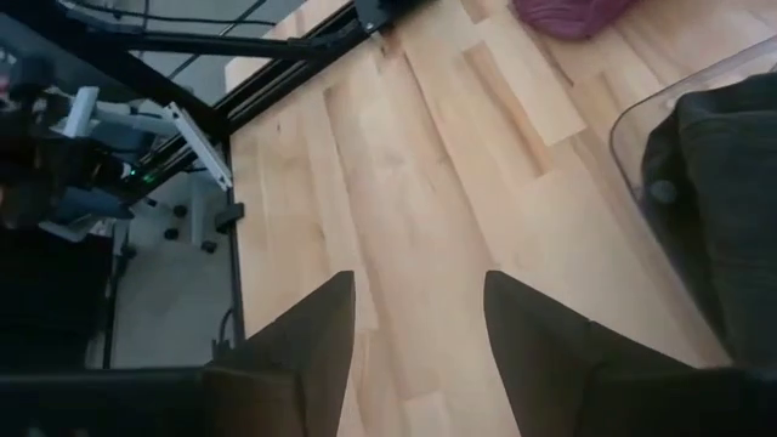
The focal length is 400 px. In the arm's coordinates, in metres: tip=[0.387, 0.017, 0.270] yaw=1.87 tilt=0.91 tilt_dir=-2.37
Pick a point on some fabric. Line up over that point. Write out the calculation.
Fabric: pixel (571, 18)
Spot straight below the gripper: (564, 361)
Gap right in the image ~ 0.067 m
Gap up in the image ~ 0.340 m
Image right, in the arm's axes = (cos(yaw), sin(yaw)) = (cos(1.87), sin(1.87)) = (-0.295, 0.956)
Image up, in the arm's axes = (-sin(yaw), cos(yaw)) = (-0.956, -0.295)
Move = gap right * image right + gap up * image up = 0.067 * (-0.295, 0.956) + 0.340 * (-0.956, -0.295) = (-0.345, -0.036) m
Target = tip + move = (0.387, 0.017) + (-0.345, -0.036) = (0.042, -0.019) m
Length of the move = sqrt((-0.345)**2 + (-0.036)**2) = 0.347 m
Lined up before the move (within 0.02 m)? 0.347 >= 0.02, so no
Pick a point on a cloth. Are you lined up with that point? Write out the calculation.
Cloth: pixel (710, 153)
Spot straight below the gripper: (564, 361)
Gap right in the image ~ 0.112 m
Gap up in the image ~ 0.102 m
Image right, in the arm's axes = (cos(yaw), sin(yaw)) = (cos(1.87), sin(1.87)) = (-0.295, 0.956)
Image up, in the arm's axes = (-sin(yaw), cos(yaw)) = (-0.956, -0.295)
Move = gap right * image right + gap up * image up = 0.112 * (-0.295, 0.956) + 0.102 * (-0.956, -0.295) = (-0.131, 0.077) m
Target = tip + move = (0.387, 0.017) + (-0.131, 0.077) = (0.256, 0.094) m
Length of the move = sqrt((-0.131)**2 + 0.077**2) = 0.152 m
Lined up (within 0.02 m)? 0.152 >= 0.02, so no
